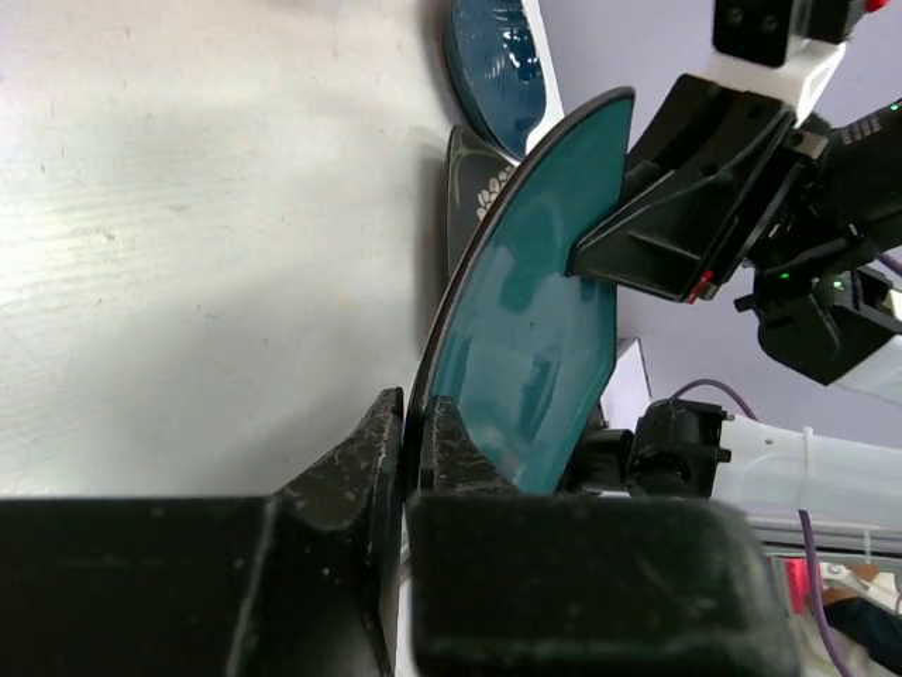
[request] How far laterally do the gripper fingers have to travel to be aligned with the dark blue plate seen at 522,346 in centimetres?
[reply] right: 3.7 cm
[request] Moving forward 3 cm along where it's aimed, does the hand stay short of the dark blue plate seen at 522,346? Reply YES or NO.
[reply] YES
